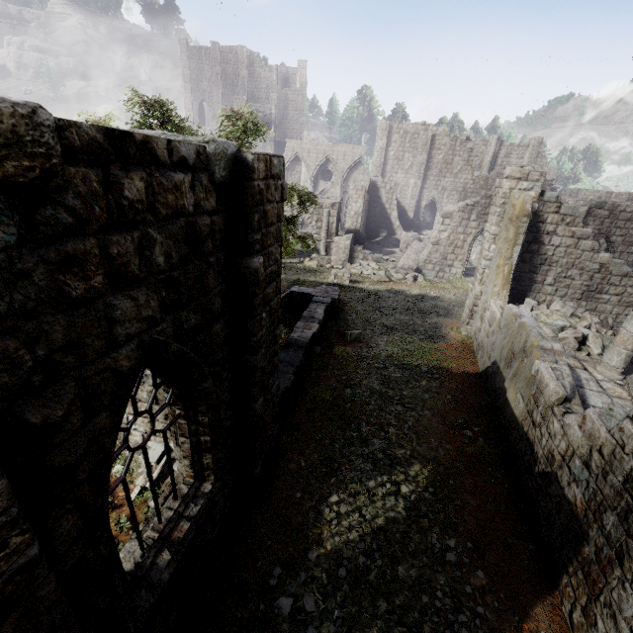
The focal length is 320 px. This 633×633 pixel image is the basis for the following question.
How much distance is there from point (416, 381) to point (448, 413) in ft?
5.75

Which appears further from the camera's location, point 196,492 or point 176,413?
point 196,492

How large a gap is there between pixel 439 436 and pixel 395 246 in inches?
989

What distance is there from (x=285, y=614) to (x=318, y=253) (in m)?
22.5

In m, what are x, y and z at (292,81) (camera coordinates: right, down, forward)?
(-4.68, -45.41, 61.19)

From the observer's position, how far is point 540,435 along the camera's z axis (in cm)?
695

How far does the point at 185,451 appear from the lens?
16.0 feet

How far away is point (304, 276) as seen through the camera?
2239 centimetres

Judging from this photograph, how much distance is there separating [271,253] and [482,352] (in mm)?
10693

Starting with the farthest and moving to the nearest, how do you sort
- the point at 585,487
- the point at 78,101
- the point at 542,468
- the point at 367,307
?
the point at 78,101 > the point at 367,307 > the point at 542,468 > the point at 585,487

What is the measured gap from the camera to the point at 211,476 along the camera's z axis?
5.18 m

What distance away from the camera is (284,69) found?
60281mm

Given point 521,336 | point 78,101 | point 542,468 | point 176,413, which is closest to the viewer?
point 176,413

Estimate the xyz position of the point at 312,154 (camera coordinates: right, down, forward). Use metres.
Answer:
(-0.57, -20.60, 40.31)

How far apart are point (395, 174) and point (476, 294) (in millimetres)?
30327

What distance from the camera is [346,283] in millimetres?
21062

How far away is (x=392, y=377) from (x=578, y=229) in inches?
378

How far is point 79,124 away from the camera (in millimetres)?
2129

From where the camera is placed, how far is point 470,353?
13.5 meters

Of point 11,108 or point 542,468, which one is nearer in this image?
point 11,108

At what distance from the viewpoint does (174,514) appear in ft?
15.2

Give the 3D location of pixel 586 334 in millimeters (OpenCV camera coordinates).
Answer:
(9361, 635, 10992)
